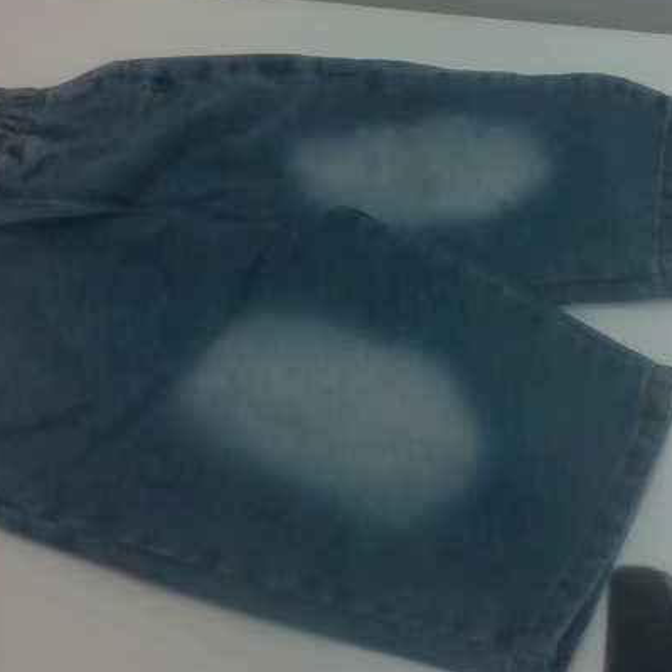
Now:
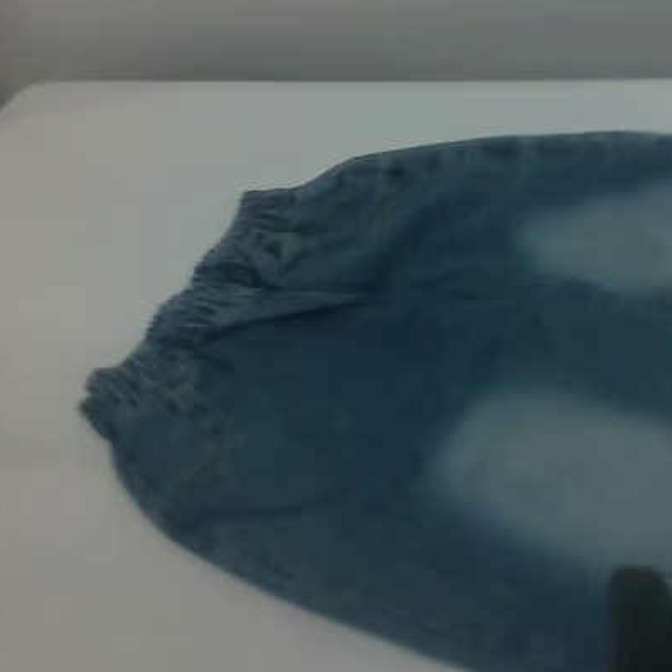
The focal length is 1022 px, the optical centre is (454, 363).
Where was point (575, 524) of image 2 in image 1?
[324, 452]
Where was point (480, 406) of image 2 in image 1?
[235, 330]
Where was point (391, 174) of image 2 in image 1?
[156, 82]
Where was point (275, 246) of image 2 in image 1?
[17, 149]
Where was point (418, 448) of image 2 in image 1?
[164, 371]
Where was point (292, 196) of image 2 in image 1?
[41, 97]
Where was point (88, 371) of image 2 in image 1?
out of view
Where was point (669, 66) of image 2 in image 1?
[457, 6]
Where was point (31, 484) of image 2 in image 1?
out of view
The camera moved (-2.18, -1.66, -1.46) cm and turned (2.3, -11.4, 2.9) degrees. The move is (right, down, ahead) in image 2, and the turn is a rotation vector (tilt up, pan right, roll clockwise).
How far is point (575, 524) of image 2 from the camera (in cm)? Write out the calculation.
In image 1: (324, 452)
Lens distortion: small
With the camera's turn undone = (324, 452) rotated by (-2.3, 11.4, -2.9) degrees = (534, 494)
Parallax in x = 534 − 575 = -41 px
Pixels from centre = 534 − 454 = 80 px
Depth = (focal length × move right − pixels from centre × move ahead) ÷ parallax = (1022 × (-2.18) − 80 × (-1.46)) ÷ (-41) = (-2227.96 − (-116.8)) ÷ (-41) = -2111.16 ÷ (-41) = 51.5 cm
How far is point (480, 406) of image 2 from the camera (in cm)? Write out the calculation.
In image 1: (235, 330)
Lens distortion: small
With the camera's turn undone = (235, 330) rotated by (-2.3, 11.4, -2.9) degrees = (441, 377)
Parallax in x = 441 − 480 = -39 px
Pixels from centre = 441 − 454 = -13 px
Depth = (focal length × move right − pixels from centre × move ahead) ÷ parallax = (1022 × (-2.18) − (-13) × (-1.46)) ÷ (-39) = (-2227.96 − 18.98) ÷ (-39) = -2246.94 ÷ (-39) = 57.6 cm
